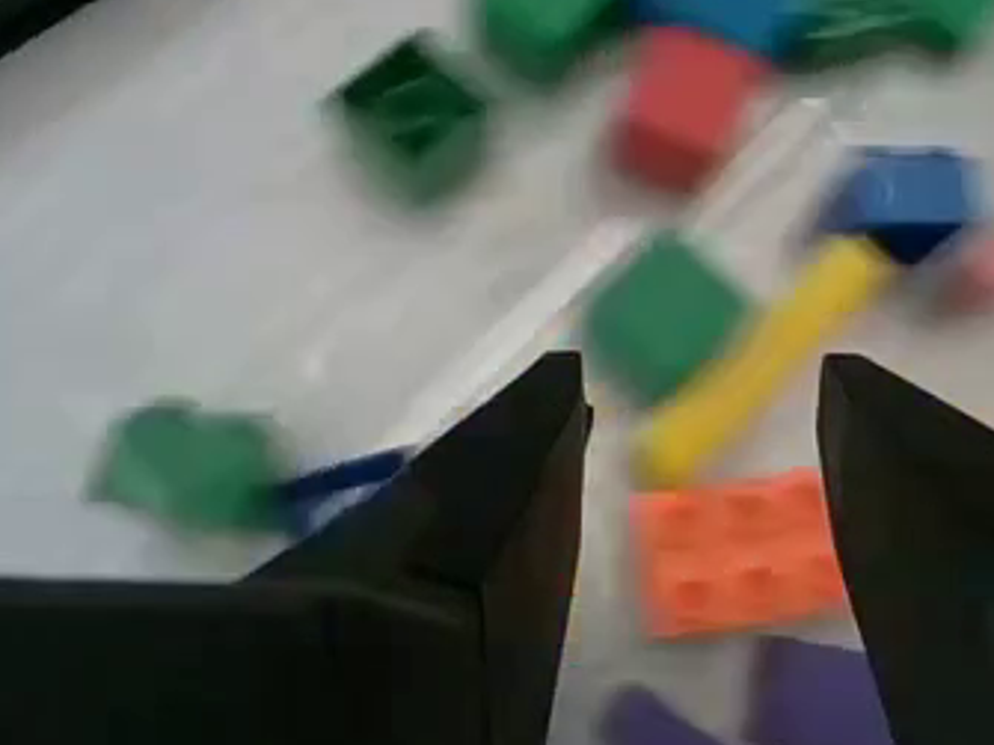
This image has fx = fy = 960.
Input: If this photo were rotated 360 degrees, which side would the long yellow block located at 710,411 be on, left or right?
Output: Right
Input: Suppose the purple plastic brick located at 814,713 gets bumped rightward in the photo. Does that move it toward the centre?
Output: No
